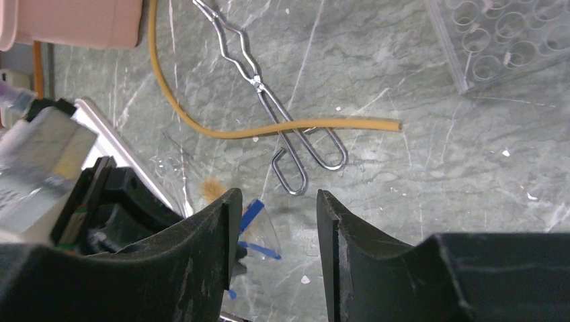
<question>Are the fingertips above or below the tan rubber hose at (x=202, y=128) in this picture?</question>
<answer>below</answer>
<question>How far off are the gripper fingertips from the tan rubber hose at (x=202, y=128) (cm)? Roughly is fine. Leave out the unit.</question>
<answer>23</answer>
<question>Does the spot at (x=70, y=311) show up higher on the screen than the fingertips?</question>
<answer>no</answer>
